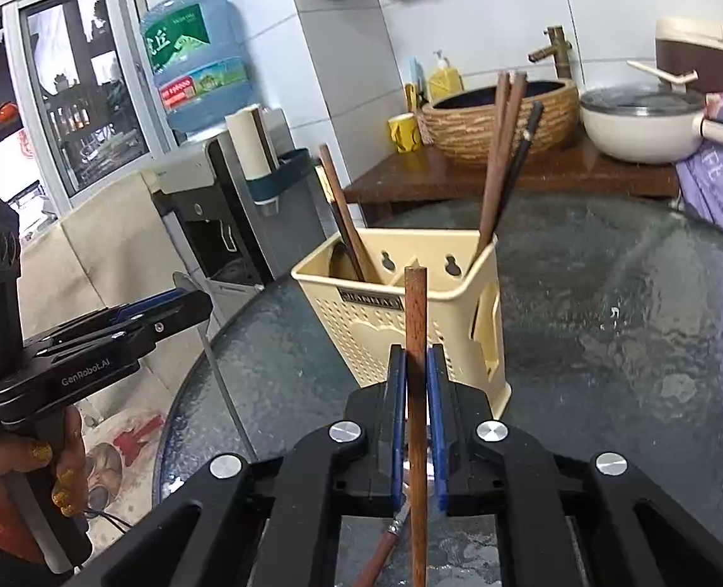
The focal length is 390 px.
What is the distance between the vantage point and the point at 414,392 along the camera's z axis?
4.68 inches

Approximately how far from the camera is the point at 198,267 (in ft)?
3.905

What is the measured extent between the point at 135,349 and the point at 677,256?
1.775 ft

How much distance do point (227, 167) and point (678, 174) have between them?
0.990 meters

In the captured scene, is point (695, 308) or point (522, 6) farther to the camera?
point (522, 6)

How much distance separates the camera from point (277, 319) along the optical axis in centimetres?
55.8

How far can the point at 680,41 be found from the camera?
480 millimetres

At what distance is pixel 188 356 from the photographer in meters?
1.191

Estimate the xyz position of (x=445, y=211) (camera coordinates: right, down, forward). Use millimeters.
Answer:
(150, -145, 671)

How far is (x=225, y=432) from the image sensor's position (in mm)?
397

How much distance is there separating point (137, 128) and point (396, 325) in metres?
1.189

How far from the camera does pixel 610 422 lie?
0.253 m

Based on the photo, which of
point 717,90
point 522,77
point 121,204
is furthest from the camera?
point 121,204

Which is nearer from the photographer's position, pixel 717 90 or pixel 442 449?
pixel 442 449

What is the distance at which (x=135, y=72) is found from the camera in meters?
0.922

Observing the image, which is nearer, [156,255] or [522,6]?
[522,6]

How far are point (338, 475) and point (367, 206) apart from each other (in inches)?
40.87

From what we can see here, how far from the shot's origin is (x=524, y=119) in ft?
2.179

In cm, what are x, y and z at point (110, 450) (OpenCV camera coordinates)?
(-46.9, 29.7, 56.3)

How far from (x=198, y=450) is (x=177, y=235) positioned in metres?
0.907

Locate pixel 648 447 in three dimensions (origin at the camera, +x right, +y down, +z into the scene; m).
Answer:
(0.211, 0.126, 0.219)

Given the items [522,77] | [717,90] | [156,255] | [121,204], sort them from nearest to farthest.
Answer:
1. [522,77]
2. [717,90]
3. [121,204]
4. [156,255]

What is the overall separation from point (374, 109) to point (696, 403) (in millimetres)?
1087
